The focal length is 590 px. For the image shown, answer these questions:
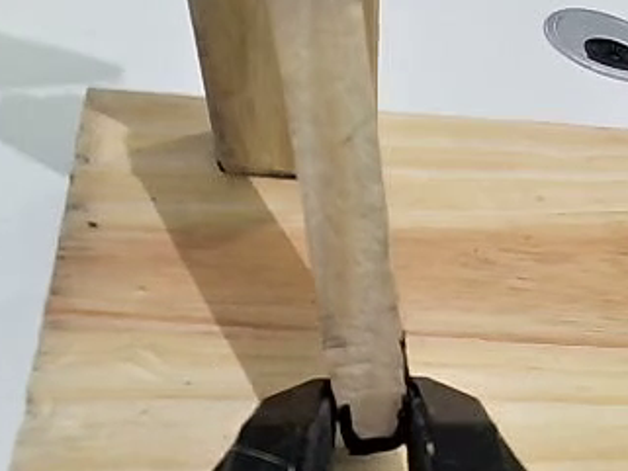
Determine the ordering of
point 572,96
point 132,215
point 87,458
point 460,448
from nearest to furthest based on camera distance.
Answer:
point 460,448 → point 87,458 → point 132,215 → point 572,96

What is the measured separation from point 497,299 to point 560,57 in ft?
0.569

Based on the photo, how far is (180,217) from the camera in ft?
0.463

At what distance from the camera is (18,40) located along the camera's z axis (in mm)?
212

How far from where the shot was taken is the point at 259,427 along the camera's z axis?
7.9 centimetres

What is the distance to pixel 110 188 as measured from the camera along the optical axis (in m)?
0.145

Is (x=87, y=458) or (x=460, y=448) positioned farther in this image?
(x=87, y=458)

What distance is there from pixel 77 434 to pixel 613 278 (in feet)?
0.384

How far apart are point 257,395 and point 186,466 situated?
0.060 ft

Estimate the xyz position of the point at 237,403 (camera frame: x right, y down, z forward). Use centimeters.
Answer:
(-1.4, 3.1, 10.7)

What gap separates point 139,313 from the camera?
0.395 feet

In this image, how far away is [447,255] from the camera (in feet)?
0.438

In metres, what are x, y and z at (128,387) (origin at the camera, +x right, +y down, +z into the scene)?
(-0.034, 0.028, 0.108)

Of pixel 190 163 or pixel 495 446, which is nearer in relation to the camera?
pixel 495 446

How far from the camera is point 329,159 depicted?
0.279ft

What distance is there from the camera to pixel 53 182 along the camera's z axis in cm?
16.9

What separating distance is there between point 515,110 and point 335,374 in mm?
165

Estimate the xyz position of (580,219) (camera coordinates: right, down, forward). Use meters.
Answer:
(0.066, -0.004, 0.146)

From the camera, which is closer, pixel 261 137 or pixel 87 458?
pixel 87 458

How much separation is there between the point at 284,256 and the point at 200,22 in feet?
0.178

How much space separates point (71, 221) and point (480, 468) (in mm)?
105

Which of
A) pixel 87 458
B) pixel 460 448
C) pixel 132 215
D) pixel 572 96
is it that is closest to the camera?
pixel 460 448

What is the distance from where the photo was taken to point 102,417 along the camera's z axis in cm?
10.3
